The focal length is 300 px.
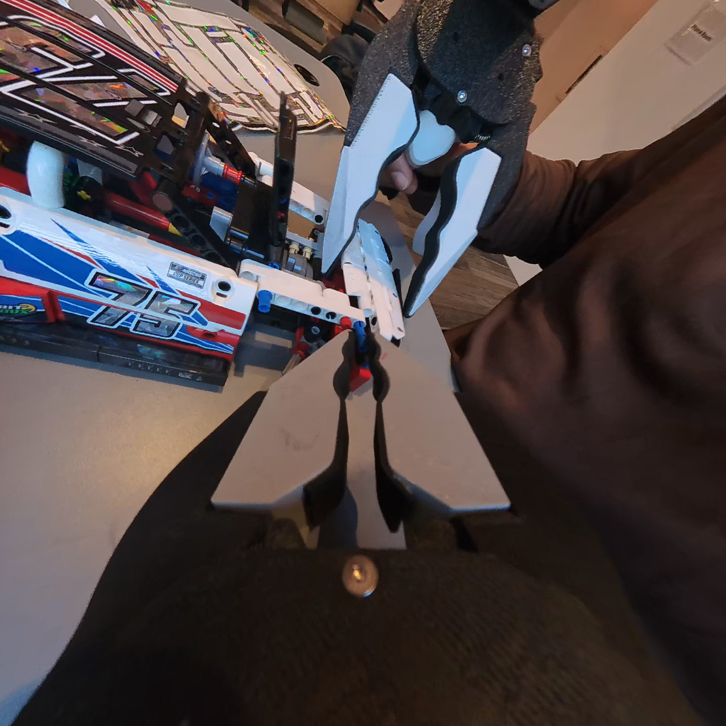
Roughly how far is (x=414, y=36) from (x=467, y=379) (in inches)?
8.15

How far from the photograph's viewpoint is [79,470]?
10.9 centimetres

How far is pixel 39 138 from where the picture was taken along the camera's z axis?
0.085 metres

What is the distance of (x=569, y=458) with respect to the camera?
190 millimetres

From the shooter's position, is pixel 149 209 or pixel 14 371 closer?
pixel 14 371

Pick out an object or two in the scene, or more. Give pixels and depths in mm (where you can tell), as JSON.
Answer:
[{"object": "grey table", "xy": [78, 471], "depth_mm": 109}, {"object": "small blue pin", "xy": [359, 334]}, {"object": "holographic sticker sheet", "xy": [235, 59], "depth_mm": 302}]

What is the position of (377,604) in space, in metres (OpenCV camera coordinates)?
(0.002, 0.037, 0.047)

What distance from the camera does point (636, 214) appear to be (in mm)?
227

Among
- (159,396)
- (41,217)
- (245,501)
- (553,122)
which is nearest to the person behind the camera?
(245,501)

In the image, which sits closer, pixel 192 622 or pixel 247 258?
pixel 192 622

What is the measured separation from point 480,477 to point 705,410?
175 millimetres

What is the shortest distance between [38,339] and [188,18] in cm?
36.8

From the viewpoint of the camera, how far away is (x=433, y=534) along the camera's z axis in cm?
5.8

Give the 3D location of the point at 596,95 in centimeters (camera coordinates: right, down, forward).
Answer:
(163.1, -186.6, 212.8)

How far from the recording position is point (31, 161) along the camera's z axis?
3.59 inches

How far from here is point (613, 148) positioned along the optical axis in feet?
6.684

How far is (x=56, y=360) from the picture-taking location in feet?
0.395

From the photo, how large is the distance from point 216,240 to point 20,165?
0.202 feet
